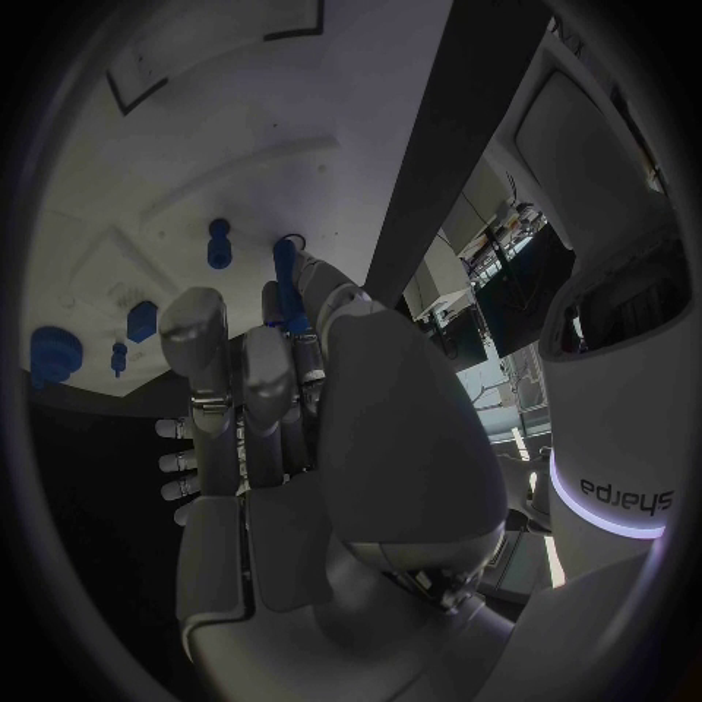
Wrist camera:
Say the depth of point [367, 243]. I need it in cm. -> 17.1 cm.
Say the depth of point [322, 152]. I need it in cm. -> 8.2 cm.
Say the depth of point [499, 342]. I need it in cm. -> 89.7 cm.
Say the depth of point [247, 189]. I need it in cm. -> 8.0 cm.
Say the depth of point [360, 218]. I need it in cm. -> 14.0 cm.
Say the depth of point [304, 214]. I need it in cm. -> 11.2 cm.
